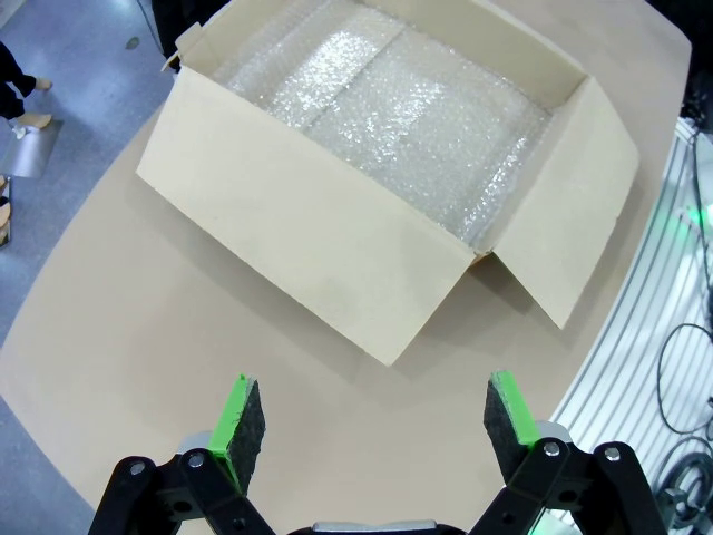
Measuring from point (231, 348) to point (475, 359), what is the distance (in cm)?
25.3

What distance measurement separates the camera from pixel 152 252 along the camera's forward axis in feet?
1.368

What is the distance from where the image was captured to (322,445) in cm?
38.4

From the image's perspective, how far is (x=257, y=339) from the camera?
402 millimetres

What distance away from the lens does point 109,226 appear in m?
0.422

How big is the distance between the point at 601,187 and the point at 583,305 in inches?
5.42

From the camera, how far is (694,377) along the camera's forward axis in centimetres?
53.7

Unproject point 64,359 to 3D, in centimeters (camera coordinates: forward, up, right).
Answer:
(39.3, -10.4, -35.5)

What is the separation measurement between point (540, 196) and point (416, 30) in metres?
0.296

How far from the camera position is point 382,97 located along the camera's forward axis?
43.9 centimetres

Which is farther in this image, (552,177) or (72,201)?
(72,201)

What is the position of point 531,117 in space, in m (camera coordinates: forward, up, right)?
(0.439, 0.192, 0.216)

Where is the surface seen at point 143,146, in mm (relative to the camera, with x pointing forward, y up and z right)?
(440, 159, -267)

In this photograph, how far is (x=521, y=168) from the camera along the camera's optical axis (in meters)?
0.407

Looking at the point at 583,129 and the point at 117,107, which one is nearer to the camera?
the point at 583,129

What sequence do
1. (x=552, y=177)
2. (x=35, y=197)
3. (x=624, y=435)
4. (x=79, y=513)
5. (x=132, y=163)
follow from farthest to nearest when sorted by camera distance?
(x=35, y=197), (x=79, y=513), (x=624, y=435), (x=132, y=163), (x=552, y=177)

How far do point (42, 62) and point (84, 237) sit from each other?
80.61 inches

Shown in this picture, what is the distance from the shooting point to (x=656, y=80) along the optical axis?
472mm

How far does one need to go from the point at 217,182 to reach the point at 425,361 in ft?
0.887

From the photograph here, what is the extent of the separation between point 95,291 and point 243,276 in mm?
191

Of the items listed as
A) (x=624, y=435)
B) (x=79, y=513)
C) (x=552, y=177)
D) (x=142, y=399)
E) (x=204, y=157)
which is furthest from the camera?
(x=79, y=513)

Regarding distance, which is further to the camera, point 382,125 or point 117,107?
point 117,107

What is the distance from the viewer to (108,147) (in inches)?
54.46
